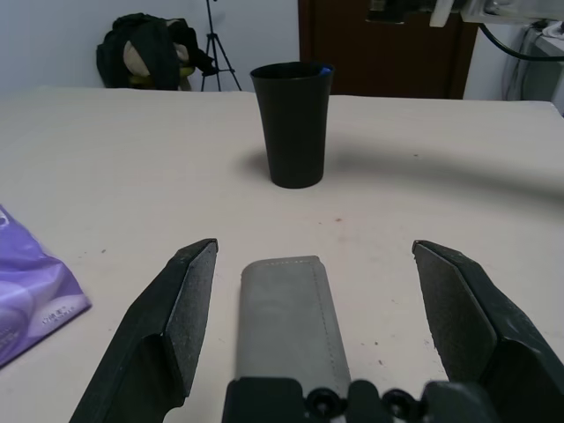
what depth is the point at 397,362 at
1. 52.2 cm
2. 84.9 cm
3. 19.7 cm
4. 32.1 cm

3. 19.7 cm

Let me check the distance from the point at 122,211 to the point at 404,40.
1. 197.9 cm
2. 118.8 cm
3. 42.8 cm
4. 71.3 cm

1. 197.9 cm

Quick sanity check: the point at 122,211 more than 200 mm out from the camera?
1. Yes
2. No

1. Yes

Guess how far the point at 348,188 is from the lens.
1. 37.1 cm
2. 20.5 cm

1. 37.1 cm

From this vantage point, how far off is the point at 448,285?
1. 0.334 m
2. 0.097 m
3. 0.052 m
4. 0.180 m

2. 0.097 m

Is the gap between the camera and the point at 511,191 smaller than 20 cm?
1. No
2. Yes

1. No

